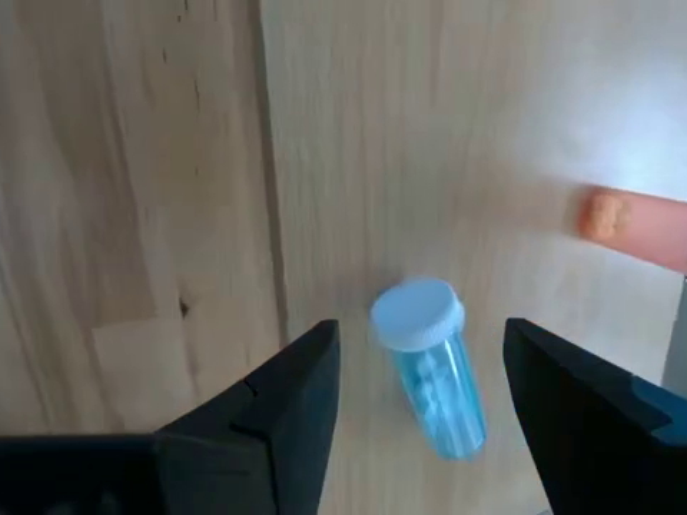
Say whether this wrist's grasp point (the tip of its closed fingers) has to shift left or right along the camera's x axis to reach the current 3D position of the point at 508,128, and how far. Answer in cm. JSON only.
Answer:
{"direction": "right", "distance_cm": 3.4}

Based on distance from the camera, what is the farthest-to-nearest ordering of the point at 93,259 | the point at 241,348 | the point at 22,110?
1. the point at 241,348
2. the point at 93,259
3. the point at 22,110

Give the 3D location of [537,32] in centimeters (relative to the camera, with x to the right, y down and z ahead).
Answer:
(6.2, -7.2, 14.1)

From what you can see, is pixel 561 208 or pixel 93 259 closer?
pixel 561 208

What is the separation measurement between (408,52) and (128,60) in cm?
16.8

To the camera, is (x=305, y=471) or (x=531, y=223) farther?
(x=531, y=223)

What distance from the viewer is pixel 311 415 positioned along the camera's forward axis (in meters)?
0.08

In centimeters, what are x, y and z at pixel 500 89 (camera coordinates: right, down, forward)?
(5.0, -5.3, 14.3)

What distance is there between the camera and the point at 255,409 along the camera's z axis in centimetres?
6.6

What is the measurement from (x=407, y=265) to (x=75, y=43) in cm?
19.3

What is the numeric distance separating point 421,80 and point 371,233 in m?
0.05

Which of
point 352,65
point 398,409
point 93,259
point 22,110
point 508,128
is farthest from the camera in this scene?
point 93,259

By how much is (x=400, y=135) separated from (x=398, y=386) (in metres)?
0.09

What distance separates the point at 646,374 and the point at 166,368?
271 mm

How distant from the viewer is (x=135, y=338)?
279 mm

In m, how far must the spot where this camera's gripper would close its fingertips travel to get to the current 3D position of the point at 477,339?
0.07

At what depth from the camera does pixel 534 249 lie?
0.556 feet

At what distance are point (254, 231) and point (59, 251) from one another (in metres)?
0.10

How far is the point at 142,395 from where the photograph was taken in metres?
0.29

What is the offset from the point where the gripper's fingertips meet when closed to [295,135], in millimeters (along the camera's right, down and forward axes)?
(-33, -51, 17)

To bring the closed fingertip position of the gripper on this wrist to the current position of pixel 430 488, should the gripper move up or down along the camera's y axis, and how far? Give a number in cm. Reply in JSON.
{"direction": "down", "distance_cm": 7.7}

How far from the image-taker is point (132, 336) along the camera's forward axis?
0.912 ft

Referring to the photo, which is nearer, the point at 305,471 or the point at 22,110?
the point at 305,471

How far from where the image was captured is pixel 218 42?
247 millimetres

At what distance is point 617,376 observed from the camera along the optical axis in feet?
0.23

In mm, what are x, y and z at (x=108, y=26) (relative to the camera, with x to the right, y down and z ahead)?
(-111, -109, 228)

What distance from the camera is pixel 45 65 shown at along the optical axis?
0.23m
